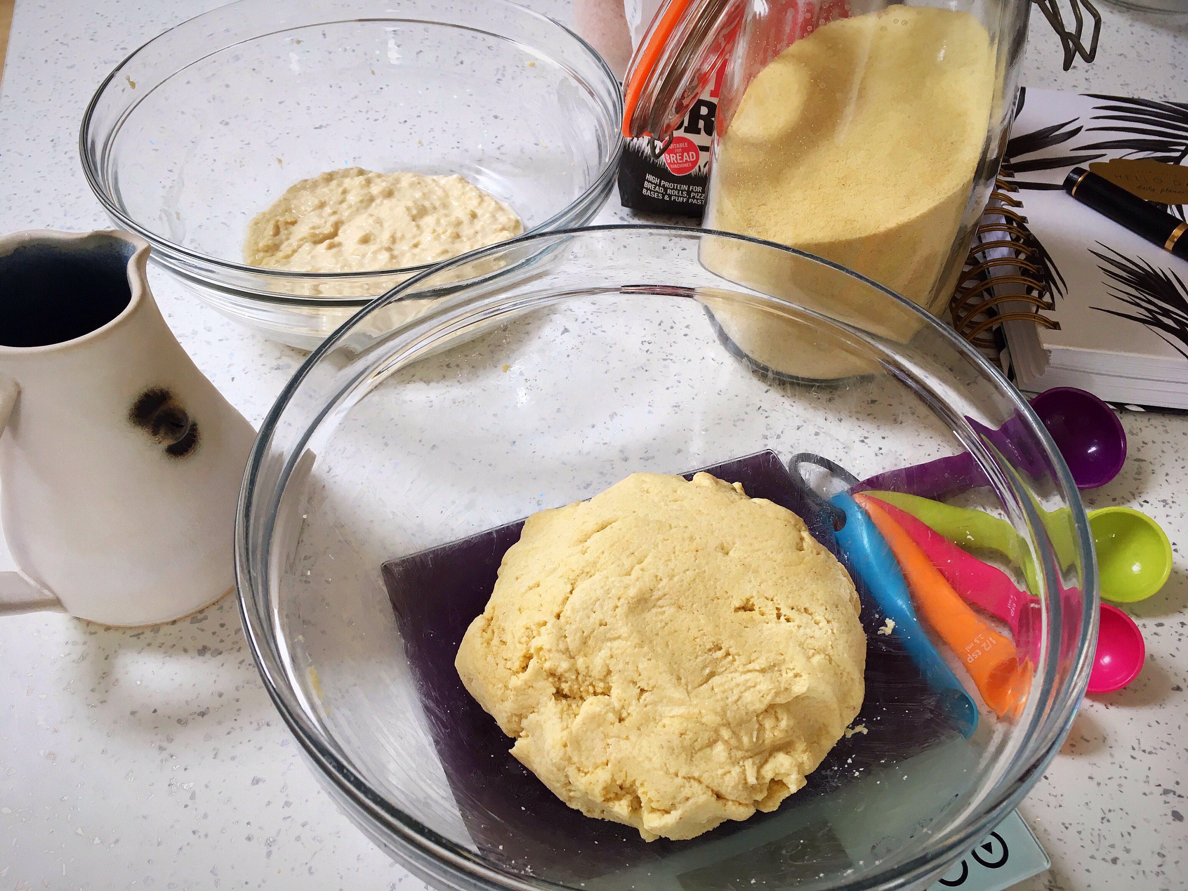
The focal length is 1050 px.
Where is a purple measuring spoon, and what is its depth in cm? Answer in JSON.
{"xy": [1063, 425], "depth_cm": 43.2}
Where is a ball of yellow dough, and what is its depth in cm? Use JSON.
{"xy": [669, 655], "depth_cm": 33.3}
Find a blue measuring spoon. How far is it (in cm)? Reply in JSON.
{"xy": [901, 608], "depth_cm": 36.6}
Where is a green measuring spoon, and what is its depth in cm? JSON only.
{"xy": [1108, 530], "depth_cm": 39.8}
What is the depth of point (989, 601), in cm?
35.8
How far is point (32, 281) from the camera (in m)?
0.32
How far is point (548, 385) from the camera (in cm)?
42.5
